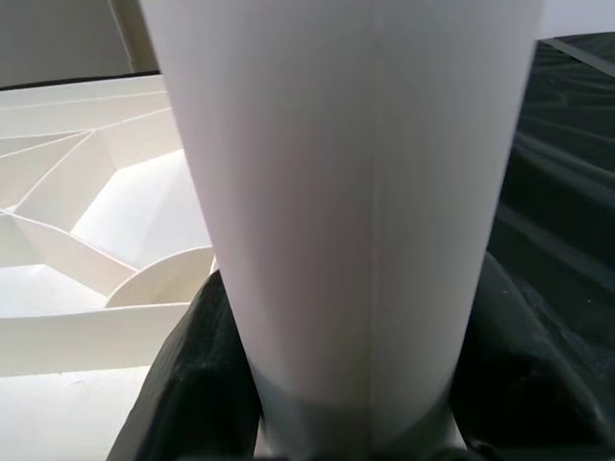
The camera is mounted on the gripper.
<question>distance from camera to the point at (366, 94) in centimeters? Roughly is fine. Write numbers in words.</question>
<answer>four centimetres</answer>
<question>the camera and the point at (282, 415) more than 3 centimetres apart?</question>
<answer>yes</answer>
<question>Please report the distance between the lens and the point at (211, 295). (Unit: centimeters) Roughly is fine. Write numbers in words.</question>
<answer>seven centimetres</answer>
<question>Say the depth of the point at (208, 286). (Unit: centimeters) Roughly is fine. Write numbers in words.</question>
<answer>seven centimetres</answer>
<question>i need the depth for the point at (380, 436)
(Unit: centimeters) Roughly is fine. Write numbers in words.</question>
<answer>six centimetres</answer>
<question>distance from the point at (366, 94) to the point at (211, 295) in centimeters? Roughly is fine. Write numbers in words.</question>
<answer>four centimetres</answer>
